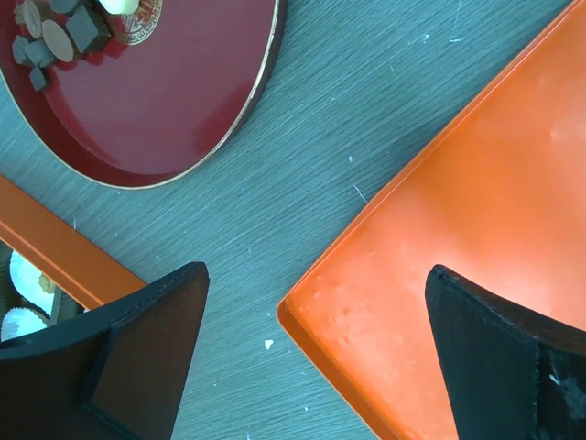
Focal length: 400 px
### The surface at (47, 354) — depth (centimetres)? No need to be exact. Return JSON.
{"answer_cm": 7}

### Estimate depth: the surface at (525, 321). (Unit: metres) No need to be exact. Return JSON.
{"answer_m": 0.09}

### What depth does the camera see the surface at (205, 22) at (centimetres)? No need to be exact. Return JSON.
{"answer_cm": 30}

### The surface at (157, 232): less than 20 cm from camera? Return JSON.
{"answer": false}

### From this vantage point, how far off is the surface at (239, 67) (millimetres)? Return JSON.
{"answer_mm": 291}

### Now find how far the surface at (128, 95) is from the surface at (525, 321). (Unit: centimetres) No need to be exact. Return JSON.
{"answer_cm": 35}

